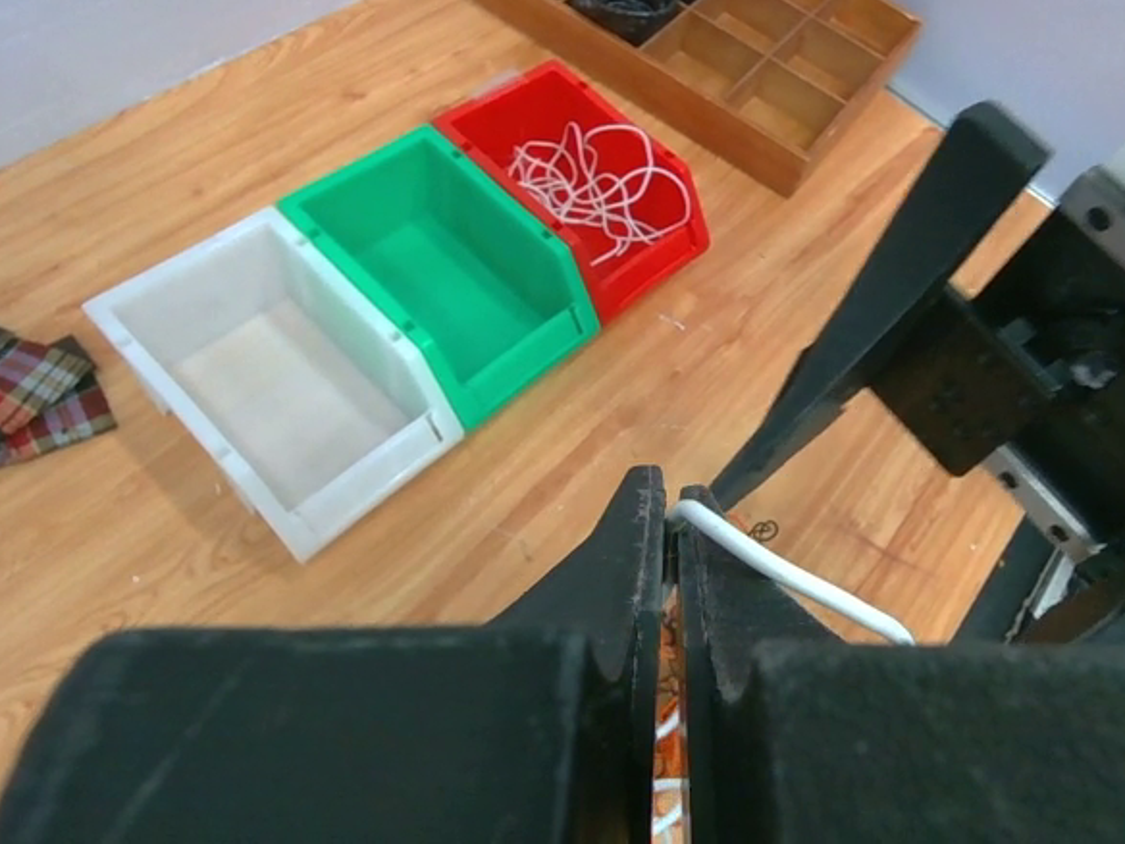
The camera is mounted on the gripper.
Operator: the white bin located at (261,347) how wide
No need to be exact.
Robot: about 118 mm
Operator: The white bin located at (261,347) or the wooden divider tray located at (765,68): which one is farther away from the camera?
Robot: the wooden divider tray
Operator: Please, the length of the white bin located at (261,347)? No need to be exact.
Robot: about 185 mm
